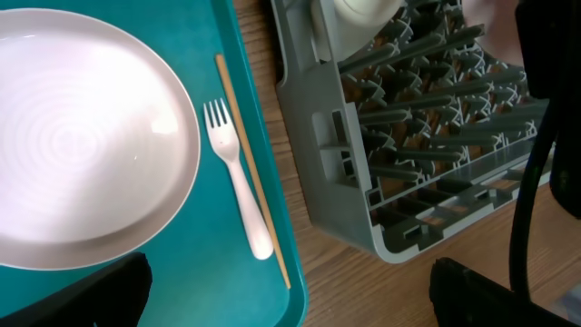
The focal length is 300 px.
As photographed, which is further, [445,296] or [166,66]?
[166,66]

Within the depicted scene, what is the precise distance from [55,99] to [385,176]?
0.916ft

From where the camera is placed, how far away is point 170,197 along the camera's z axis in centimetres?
25.0

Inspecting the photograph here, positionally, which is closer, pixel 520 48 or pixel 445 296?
pixel 445 296

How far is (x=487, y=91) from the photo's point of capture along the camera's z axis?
0.343 metres

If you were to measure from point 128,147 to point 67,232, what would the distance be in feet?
0.261

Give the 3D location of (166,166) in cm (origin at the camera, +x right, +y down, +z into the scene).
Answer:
(-10.6, 0.2, 25.0)

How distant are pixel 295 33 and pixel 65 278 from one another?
0.883 ft

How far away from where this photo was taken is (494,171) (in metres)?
0.332

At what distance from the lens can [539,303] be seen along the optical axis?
0.480 meters

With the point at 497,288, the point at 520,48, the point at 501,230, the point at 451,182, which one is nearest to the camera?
the point at 497,288

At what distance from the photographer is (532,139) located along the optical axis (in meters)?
0.385

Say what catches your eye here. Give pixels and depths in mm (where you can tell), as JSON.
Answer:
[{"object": "white cup", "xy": [363, 10]}, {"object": "pale-pink plate", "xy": [83, 136], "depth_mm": 227}]

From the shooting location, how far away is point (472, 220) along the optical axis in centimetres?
26.8

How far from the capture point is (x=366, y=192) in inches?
8.56

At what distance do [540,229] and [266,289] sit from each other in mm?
461

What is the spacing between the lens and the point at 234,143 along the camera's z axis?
27.0 cm

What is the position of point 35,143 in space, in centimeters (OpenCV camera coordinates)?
(-19.0, -1.5, 21.6)
